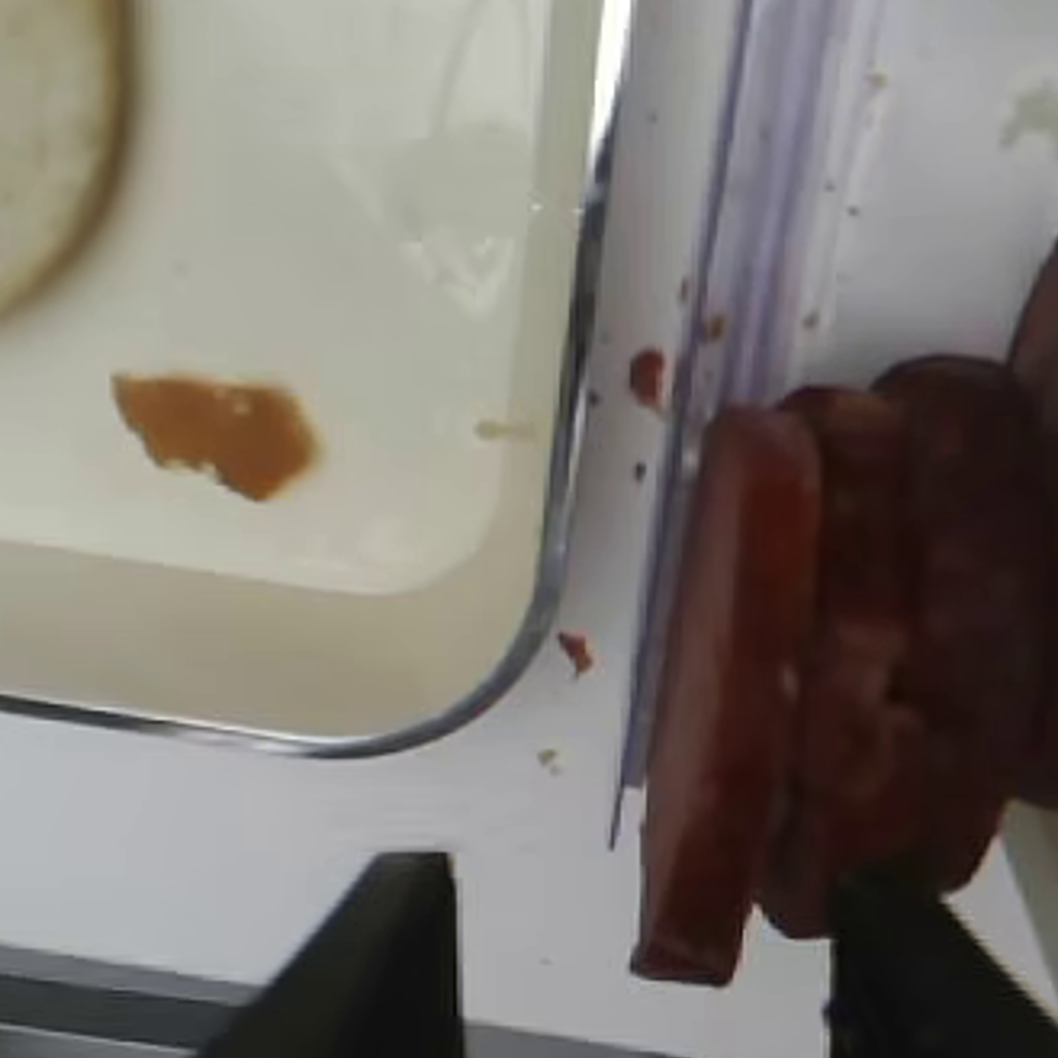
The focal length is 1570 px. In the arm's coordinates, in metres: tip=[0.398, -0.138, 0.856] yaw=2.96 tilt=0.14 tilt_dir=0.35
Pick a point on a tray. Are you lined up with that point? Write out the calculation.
Tray: at (419, 242)
Going straight down, the gripper lands at: (677, 803)
Gap right in the picture ≈ -0.038 m
Gap up in the picture ≈ 0.032 m
Picture right, in the arm's axes = (cos(yaw), sin(yaw)) = (cos(2.96), sin(2.96)) = (-0.984, 0.181)
Picture up, in the arm's axes = (-sin(yaw), cos(yaw)) = (-0.181, -0.984)
Move = gap right × picture right + gap up × picture up = -0.038 × (-0.984, 0.181) + 0.032 × (-0.181, -0.984) = (0.032, -0.038) m
Target = tip + move = (0.398, -0.138) + (0.032, -0.038) = (0.430, -0.176) m
Length of the move = √(0.032² + (-0.038)²) = 0.050 m
Lined up (within 0.02 m)? 0.050 ≥ 0.02, so no
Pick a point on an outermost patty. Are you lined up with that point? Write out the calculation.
Outermost patty: at (718, 680)
Going straight down, the gripper lands at: (677, 803)
Gap right in the picture ≈ 0.003 m
Gap up in the picture ≈ 0.011 m
Picture right, in the arm's axes = (cos(yaw), sin(yaw)) = (cos(2.96), sin(2.96)) = (-0.984, 0.181)
Picture up, in the arm's axes = (-sin(yaw), cos(yaw)) = (-0.181, -0.984)
Move = gap right × picture right + gap up × picture up = 0.003 × (-0.984, 0.181) + 0.011 × (-0.181, -0.984) = (-0.005, -0.010) m
Target = tip + move = (0.398, -0.138) + (-0.005, -0.010) = (0.393, -0.148) m
Length of the move = √((-0.005)² + (-0.010)²) = 0.011 m
Lined up (within 0.02 m)? 0.011 < 0.02, so yes
